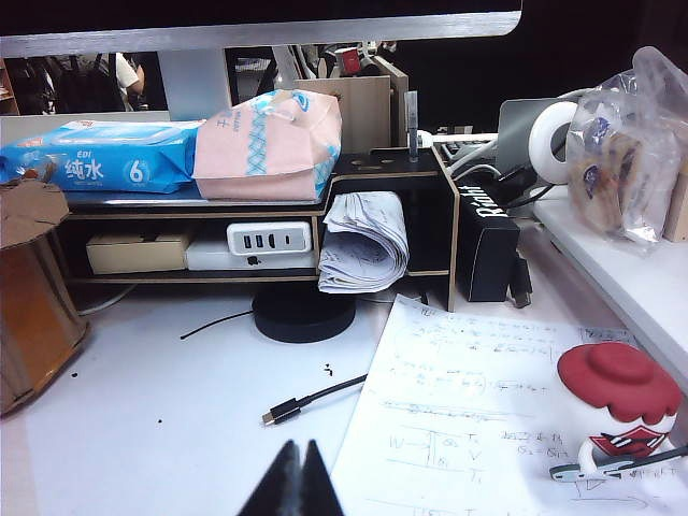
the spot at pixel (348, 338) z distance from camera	444 mm
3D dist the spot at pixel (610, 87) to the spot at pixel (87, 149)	506 mm
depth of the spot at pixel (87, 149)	453 mm
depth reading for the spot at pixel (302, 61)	724 mm
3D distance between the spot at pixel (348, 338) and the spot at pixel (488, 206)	202 mm
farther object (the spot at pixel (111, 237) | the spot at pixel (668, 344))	the spot at pixel (111, 237)
